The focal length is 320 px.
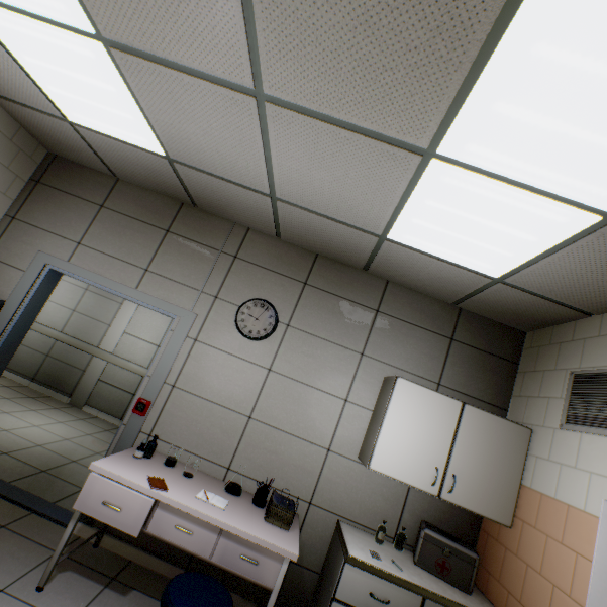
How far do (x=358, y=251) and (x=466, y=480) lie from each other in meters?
2.16

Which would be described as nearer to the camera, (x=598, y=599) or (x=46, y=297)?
(x=598, y=599)

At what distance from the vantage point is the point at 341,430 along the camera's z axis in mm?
3086

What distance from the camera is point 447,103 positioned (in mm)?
1469

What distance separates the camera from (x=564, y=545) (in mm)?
2076

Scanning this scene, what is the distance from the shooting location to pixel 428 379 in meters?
3.22

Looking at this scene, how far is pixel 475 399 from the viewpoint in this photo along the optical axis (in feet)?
10.4

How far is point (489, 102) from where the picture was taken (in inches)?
54.9

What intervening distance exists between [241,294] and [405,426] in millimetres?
2020

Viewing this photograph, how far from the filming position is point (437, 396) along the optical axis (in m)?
2.75

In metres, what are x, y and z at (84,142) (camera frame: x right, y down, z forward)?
(-2.17, -1.59, 3.25)

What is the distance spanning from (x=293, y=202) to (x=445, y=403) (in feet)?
7.06

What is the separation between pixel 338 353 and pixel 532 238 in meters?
1.89

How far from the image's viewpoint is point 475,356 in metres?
3.28

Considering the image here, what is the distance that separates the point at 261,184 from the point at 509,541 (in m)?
3.50

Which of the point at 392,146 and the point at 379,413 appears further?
the point at 379,413

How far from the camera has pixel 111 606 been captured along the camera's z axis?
2.26 m

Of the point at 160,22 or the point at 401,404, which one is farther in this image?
the point at 401,404

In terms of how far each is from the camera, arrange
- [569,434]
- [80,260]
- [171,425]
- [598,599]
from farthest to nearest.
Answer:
1. [80,260]
2. [171,425]
3. [569,434]
4. [598,599]

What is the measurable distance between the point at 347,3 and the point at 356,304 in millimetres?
2469

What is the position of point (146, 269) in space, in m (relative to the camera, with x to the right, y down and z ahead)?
(-1.67, -0.36, 3.48)

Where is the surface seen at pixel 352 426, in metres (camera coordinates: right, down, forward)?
(0.48, 1.20, 3.10)

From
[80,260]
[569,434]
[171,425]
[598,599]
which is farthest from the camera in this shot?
[80,260]
